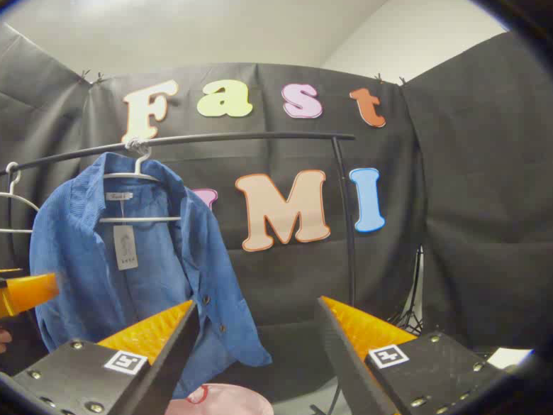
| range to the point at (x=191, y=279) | 435 mm |
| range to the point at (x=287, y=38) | 1687 mm |
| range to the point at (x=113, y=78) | 737 mm |
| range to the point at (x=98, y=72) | 651 mm |
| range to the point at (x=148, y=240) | 394 mm |
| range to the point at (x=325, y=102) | 965 mm |
